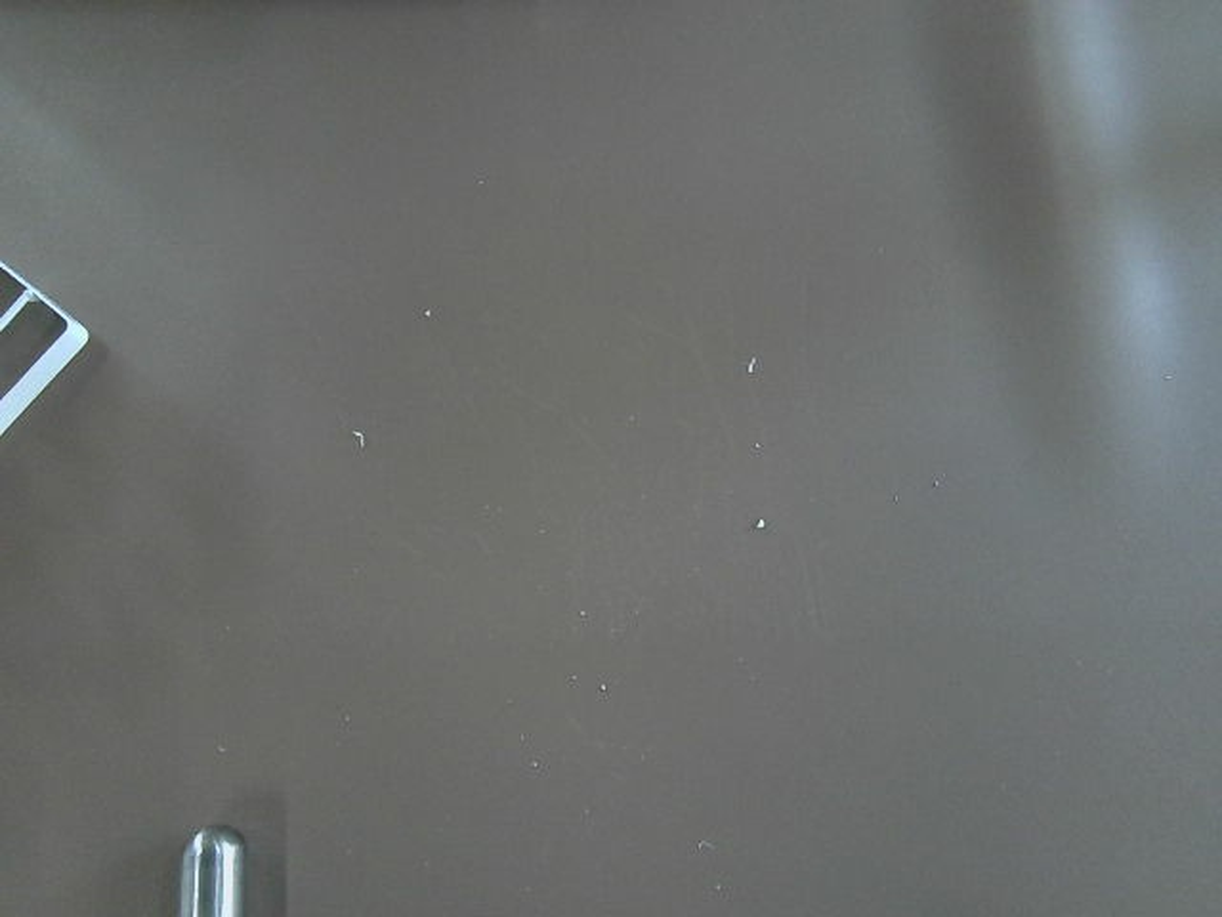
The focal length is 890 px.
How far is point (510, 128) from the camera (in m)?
0.416
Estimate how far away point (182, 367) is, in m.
0.388
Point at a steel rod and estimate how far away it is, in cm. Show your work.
Pixel: (214, 870)
Edge pixels: (180, 871), (242, 873)
Size in pixels = sqrt((242 - 180)^2 + (873 - 871)^2) = 62 px
True size ≈ 2.3 cm
Distance = focal length * true size / size in pixels = 890 * 2.3 / 62 = 33.0 cm
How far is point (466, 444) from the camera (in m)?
0.387
